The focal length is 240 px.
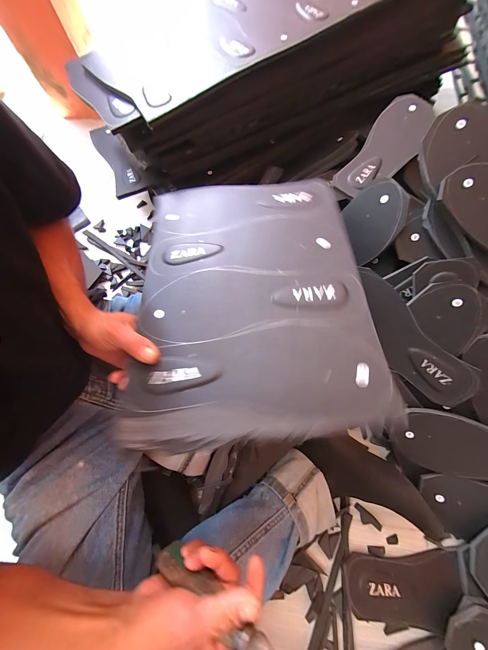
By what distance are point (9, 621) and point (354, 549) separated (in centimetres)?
44.4

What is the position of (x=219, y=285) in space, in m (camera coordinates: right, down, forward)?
(-0.031, -0.049, 0.299)

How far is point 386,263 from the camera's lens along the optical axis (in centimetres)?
43.4

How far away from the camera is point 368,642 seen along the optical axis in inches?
13.99

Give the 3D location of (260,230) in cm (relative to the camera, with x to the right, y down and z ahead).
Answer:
(2.3, -13.1, 33.5)

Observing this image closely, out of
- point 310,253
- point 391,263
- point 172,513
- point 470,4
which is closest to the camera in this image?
point 310,253

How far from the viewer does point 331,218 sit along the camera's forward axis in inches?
12.56

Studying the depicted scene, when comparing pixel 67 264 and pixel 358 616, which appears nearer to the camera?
pixel 67 264

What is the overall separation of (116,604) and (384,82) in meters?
0.986

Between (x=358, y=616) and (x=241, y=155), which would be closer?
(x=358, y=616)

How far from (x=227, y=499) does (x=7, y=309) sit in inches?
16.11

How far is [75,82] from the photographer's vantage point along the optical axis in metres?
0.452

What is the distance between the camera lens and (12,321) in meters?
0.273

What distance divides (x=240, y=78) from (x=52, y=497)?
26.59 inches

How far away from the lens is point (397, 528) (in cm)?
40.8

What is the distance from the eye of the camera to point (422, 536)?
0.401 m

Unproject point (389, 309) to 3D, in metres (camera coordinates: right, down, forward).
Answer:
(0.228, -0.025, 0.378)

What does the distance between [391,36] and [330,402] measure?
2.405 ft

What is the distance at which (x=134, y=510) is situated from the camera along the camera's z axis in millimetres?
345

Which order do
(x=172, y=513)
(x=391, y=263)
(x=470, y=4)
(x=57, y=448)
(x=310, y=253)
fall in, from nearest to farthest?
(x=310, y=253)
(x=57, y=448)
(x=172, y=513)
(x=391, y=263)
(x=470, y=4)

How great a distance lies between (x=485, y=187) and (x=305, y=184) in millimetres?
237

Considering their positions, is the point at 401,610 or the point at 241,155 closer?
the point at 401,610

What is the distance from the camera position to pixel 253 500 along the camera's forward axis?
37.3 cm
